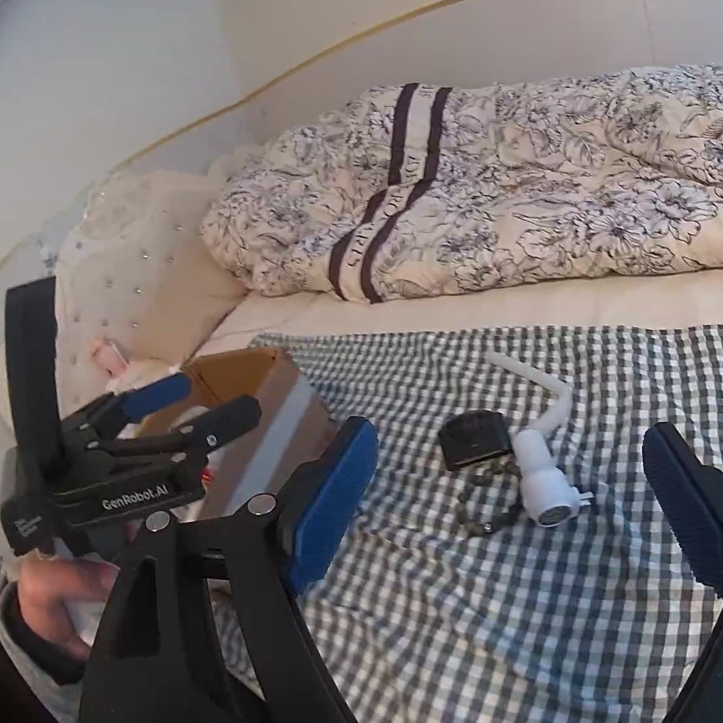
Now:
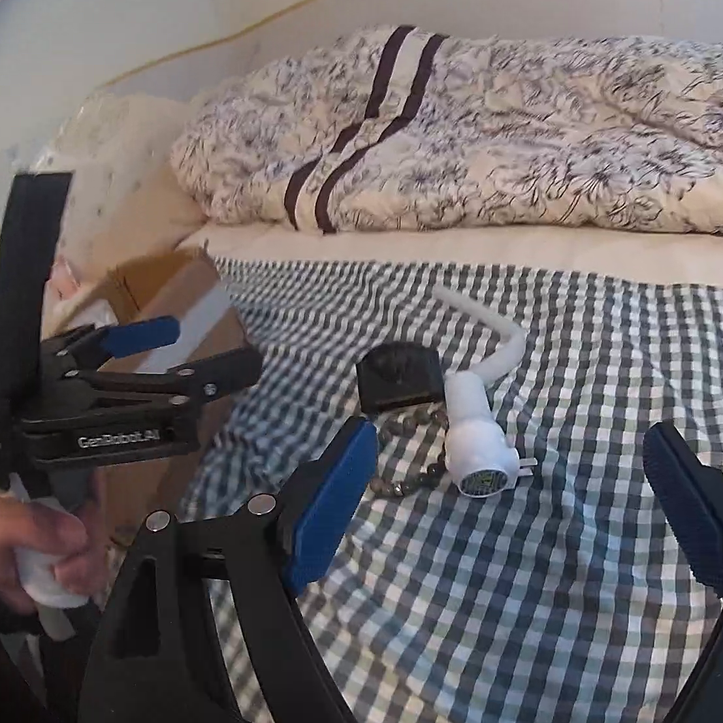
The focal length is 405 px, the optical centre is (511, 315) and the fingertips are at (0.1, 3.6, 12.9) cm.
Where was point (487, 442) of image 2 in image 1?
[554, 484]
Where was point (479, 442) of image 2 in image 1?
[548, 485]
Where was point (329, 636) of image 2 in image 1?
[449, 646]
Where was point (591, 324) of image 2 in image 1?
[623, 375]
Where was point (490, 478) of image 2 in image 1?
[559, 512]
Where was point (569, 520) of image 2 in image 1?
[620, 535]
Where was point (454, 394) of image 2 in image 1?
[521, 448]
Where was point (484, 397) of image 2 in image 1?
[545, 448]
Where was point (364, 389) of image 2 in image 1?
[446, 452]
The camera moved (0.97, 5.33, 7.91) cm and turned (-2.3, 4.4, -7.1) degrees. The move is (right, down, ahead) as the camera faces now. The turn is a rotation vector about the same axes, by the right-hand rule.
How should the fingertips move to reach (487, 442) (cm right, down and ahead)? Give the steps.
Match in image 1: (554, 484)
Lens distortion: too large to triangulate
Estimated depth: about 25.4 cm
Right of the camera: about -1.5 cm
Down from the camera: about 8.2 cm
From the fingertips = (right, down, depth) - fingertips = (-1.5, 8.2, 25.4) - (0.1, 3.6, 12.9) = (-1.6, 4.6, 12.5) cm
Between the fingers? no
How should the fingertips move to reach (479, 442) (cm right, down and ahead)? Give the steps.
Match in image 1: (548, 485)
Lens distortion: too large to triangulate
Estimated depth: about 25.3 cm
Right of the camera: about -2.0 cm
Down from the camera: about 8.2 cm
From the fingertips = (right, down, depth) - fingertips = (-2.0, 8.2, 25.3) - (0.1, 3.6, 12.9) = (-2.1, 4.6, 12.4) cm
Between the fingers? no
